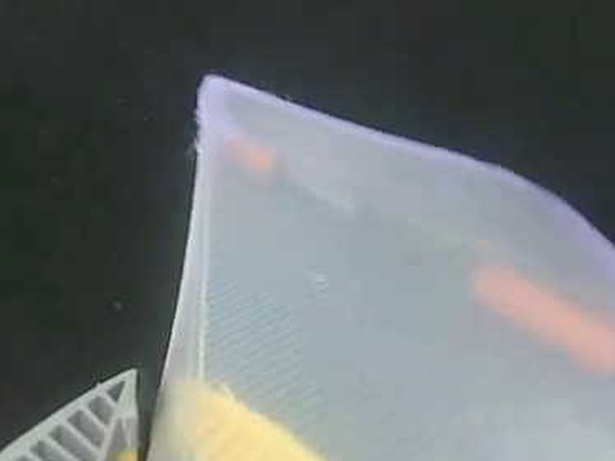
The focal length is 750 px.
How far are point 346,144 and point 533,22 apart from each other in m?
0.089

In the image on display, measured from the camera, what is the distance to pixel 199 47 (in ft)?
0.854

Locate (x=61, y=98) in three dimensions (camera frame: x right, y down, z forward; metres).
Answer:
(-0.082, -0.044, 0.248)

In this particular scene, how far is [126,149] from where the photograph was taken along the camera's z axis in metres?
0.252

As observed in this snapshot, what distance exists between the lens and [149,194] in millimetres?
253

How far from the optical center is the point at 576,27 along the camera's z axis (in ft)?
0.975

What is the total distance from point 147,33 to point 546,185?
0.507 feet

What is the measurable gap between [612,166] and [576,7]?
0.061m

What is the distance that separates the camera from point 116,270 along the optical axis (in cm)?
24.8

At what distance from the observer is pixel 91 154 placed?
249 millimetres

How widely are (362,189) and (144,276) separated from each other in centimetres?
8.0

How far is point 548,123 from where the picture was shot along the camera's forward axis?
0.291 metres

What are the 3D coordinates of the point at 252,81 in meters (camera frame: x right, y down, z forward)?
(-0.019, -0.052, 0.263)

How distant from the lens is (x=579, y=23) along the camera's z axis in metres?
0.297

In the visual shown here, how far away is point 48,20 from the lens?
248mm

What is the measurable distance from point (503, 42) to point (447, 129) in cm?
4.0

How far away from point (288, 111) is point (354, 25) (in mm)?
42

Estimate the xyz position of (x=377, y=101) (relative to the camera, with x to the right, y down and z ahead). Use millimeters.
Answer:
(25, -46, 275)
